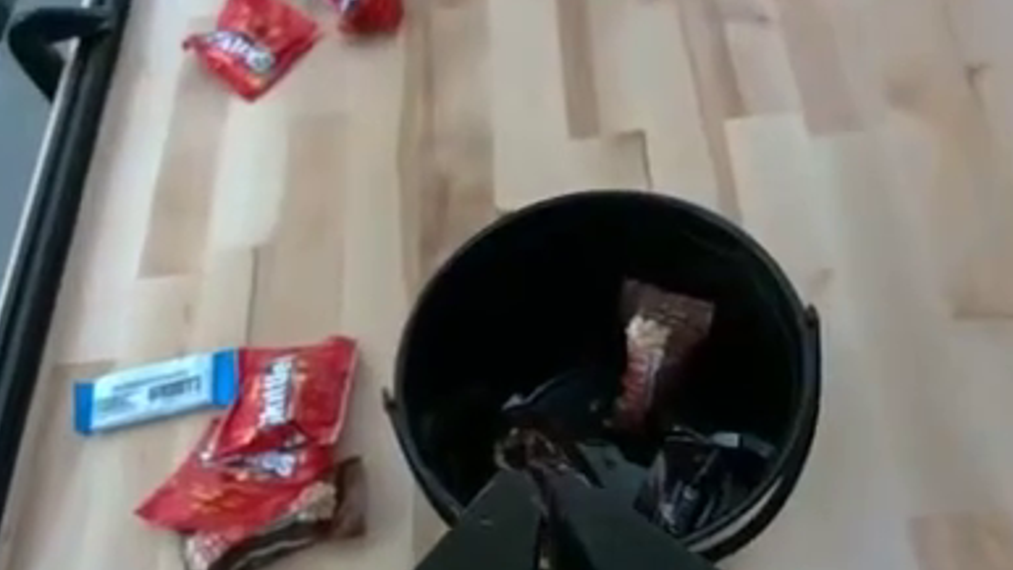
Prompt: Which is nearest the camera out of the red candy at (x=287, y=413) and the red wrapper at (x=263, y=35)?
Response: red candy

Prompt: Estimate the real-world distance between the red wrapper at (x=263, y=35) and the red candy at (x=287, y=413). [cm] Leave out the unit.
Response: 29.7

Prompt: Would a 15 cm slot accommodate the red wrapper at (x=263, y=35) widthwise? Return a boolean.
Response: true

